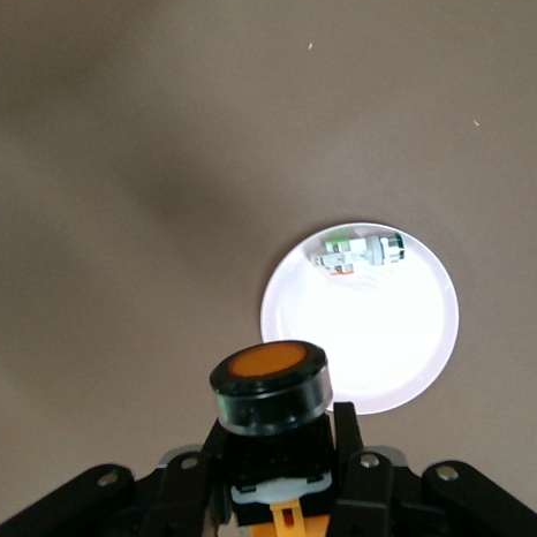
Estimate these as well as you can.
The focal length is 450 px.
**Question:** For horizontal centring in the photo, must the pink plate located at (409, 354) travel left or right?
**Answer:** left

**Question:** Horizontal position check: is the switch right or left of the pink plate located at (409, 354) in the image?
**Answer:** left

**Question:** Is the 20 mm finger gap too small to fit the switch?
**Answer:** yes

**Question:** does moving the pink plate located at (409, 354) to the switch mean bringing it closer to the camera or farther from the camera?
**Answer:** closer

